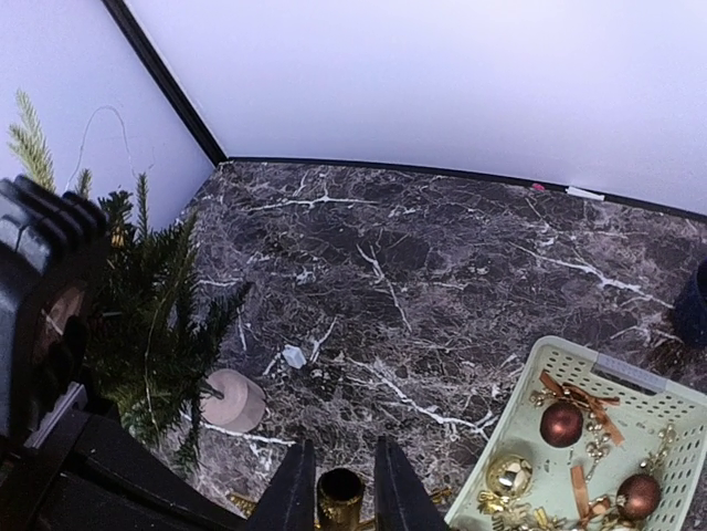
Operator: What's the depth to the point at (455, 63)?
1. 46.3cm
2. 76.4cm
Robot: 1
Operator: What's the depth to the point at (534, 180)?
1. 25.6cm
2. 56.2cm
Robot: 2
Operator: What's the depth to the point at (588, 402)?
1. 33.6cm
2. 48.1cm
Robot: 1
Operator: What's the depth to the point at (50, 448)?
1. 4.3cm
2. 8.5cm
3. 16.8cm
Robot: 2
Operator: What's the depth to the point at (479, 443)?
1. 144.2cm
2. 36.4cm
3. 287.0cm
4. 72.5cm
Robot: 2
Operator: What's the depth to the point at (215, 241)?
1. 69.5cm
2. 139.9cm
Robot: 1
